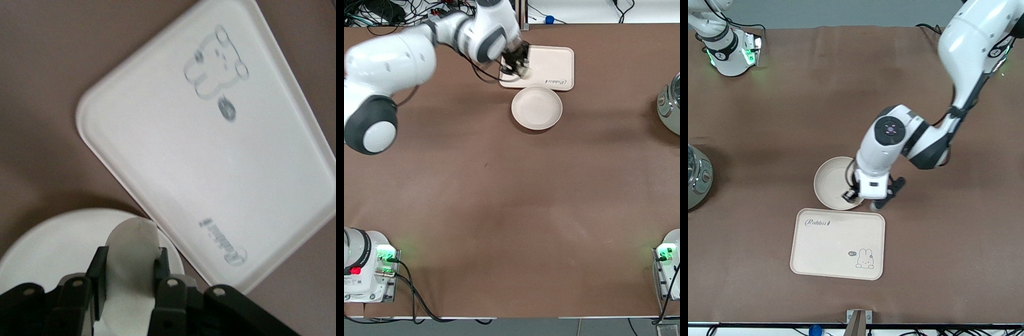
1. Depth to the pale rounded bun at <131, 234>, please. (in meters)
0.149 m
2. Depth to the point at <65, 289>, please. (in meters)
0.110 m
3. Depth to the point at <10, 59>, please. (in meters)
0.228 m
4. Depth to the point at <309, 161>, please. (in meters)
0.349 m
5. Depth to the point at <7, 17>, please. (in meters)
0.221 m
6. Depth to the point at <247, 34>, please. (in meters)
0.290 m
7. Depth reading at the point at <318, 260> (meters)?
0.390 m
